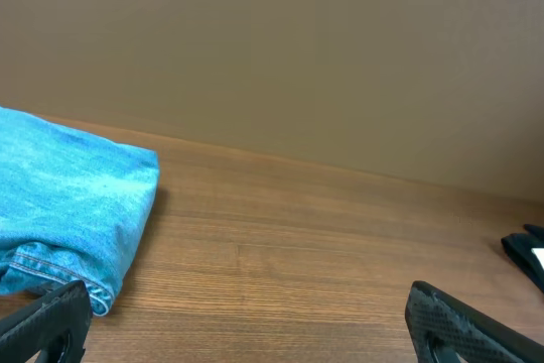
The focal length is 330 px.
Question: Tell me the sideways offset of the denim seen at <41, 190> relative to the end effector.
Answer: 20.1 cm to the left.

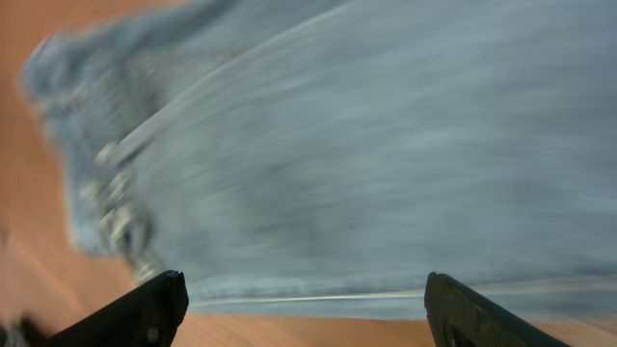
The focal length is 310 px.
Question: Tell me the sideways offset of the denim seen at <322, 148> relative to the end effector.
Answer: 1.1 cm to the right.

